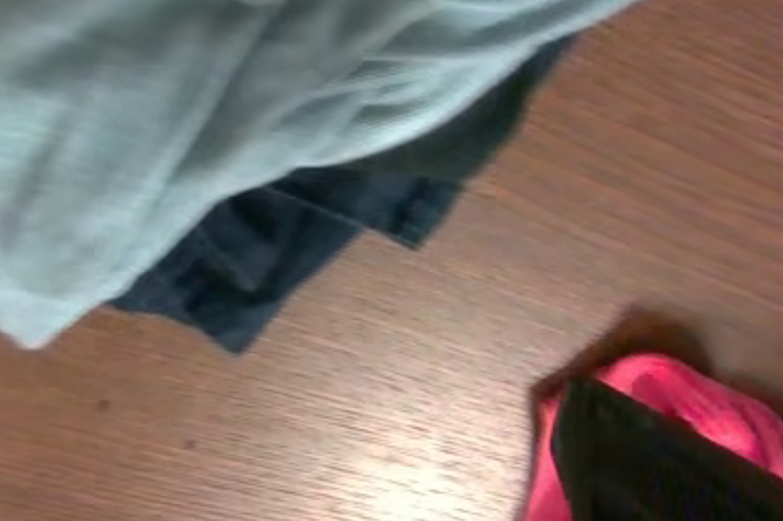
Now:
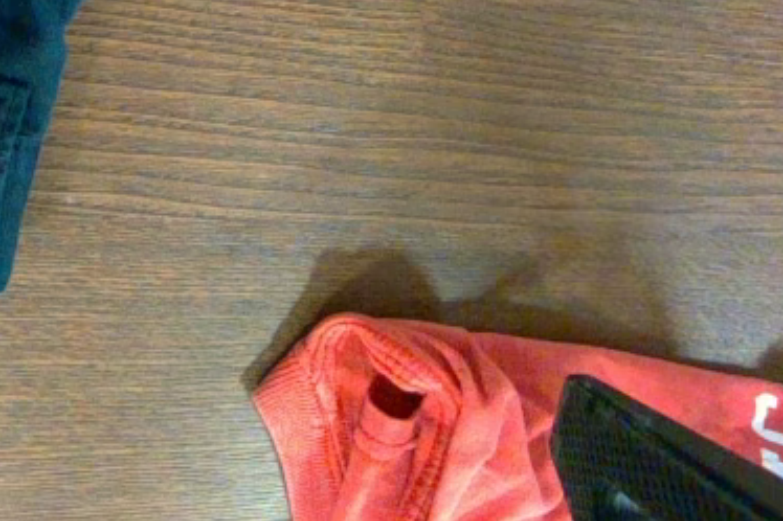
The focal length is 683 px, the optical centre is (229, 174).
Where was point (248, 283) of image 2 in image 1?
[577, 303]
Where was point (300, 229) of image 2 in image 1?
[639, 267]
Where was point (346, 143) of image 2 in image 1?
[711, 201]
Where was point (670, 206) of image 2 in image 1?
out of view
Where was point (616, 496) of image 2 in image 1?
on the gripper
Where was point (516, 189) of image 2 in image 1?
out of view
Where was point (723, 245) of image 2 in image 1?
out of view
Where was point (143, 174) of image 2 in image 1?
[534, 178]
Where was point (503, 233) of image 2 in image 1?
out of view
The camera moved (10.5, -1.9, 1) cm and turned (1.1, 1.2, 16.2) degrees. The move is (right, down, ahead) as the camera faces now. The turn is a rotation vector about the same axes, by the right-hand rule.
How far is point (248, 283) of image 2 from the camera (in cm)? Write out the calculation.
Same point in image 1: (577, 303)
Lens distortion: small
Without the rotation = (577, 303) rotated by (-1.1, -1.2, -16.2) degrees = (584, 215)
Parallax in x = 584 - 248 = 336 px
Pixels from centre = 584 - 229 = 355 px
Depth = (focal length · move right - pixels from centre · move ahead) / parallax = (683 · 10.5 - 355 · 1) / 336 = (7171.5 - 355) / 336 = 6816.5 / 336 = 20.3 cm
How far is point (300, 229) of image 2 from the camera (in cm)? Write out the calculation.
Same point in image 1: (639, 267)
Lens distortion: small
Without the rotation = (639, 267) rotated by (-1.1, -1.2, -16.2) degrees = (632, 164)
Parallax in x = 632 - 300 = 332 px
Pixels from centre = 632 - 229 = 403 px
Depth = (focal length · move right - pixels from centre · move ahead) / parallax = (683 · 10.5 - 403 · 1) / 332 = (7171.5 - 403) / 332 = 6768.5 / 332 = 20.4 cm
